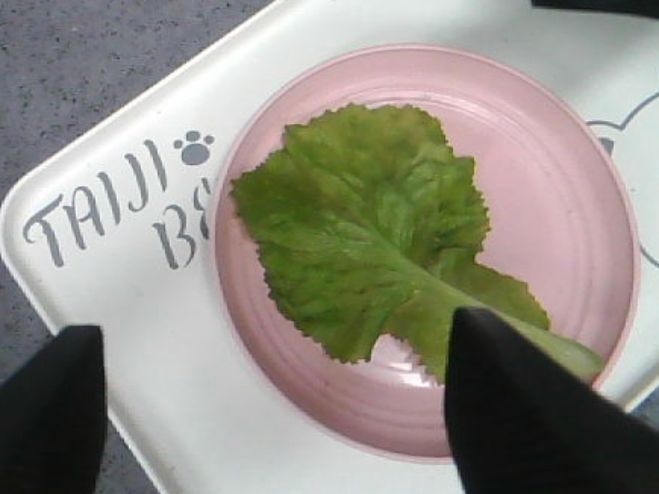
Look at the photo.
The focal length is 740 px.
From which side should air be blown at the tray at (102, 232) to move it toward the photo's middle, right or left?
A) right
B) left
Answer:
B
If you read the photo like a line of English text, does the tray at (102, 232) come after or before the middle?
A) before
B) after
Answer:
A
